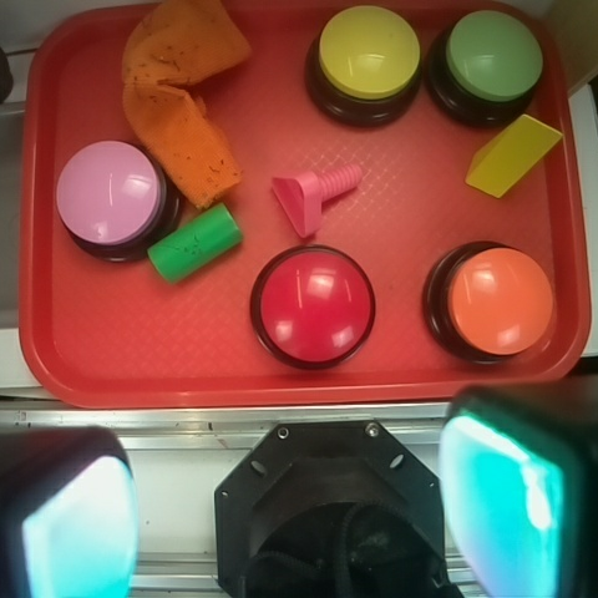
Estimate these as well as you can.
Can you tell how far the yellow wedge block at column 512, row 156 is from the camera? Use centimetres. Approximately 27 centimetres
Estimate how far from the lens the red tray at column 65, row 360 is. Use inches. Approximately 12 inches
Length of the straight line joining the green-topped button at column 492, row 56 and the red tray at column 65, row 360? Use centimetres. Approximately 38 centimetres
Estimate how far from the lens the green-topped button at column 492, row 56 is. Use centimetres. Approximately 28 centimetres
